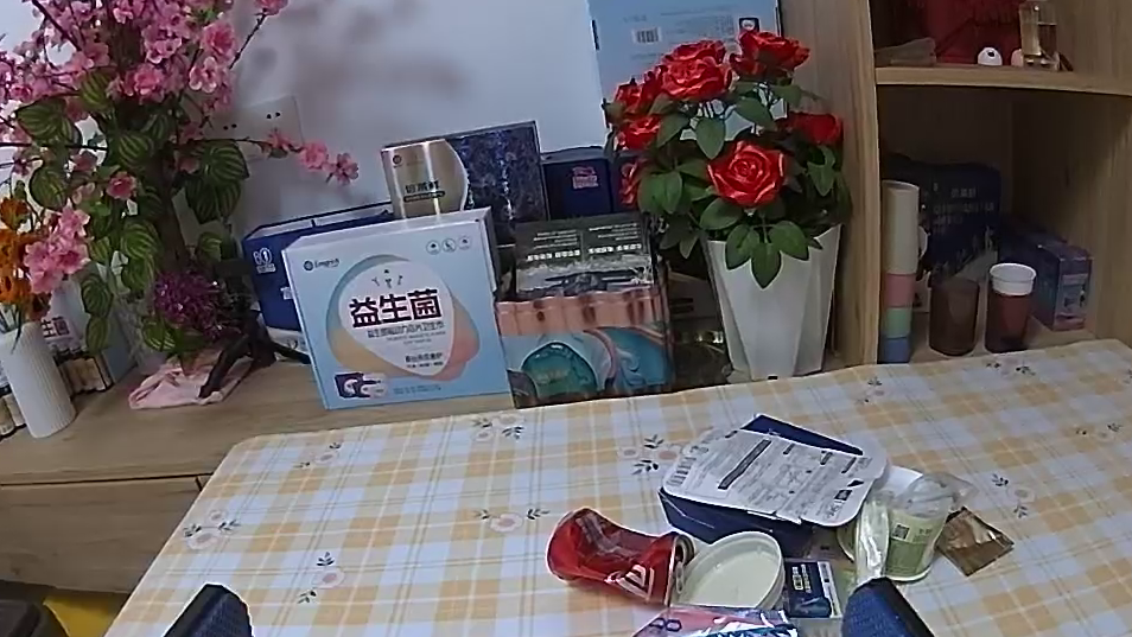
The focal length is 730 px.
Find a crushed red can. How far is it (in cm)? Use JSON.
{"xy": [593, 549], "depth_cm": 54.5}
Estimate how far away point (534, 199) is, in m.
0.982
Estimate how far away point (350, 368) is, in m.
0.973
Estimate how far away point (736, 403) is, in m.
0.800
